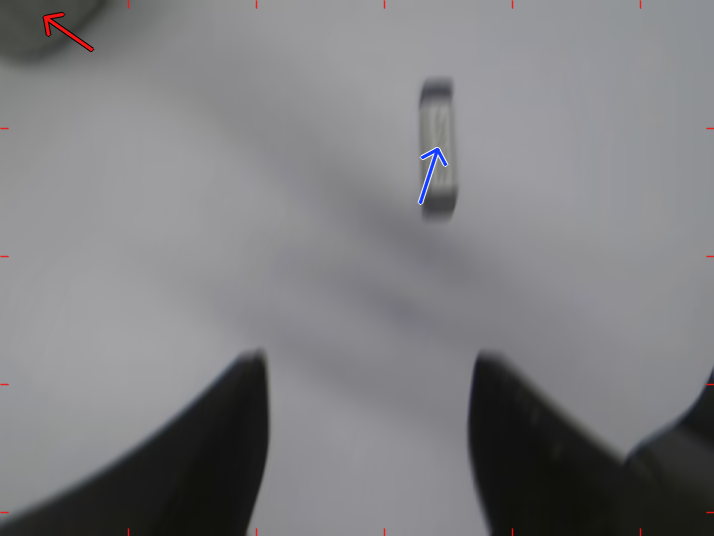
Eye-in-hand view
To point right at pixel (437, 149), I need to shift 3.6 cm right and 2.4 cm up.
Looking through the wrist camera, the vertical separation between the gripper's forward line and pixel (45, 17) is 8.3 cm up.
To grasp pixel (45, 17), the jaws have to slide left.
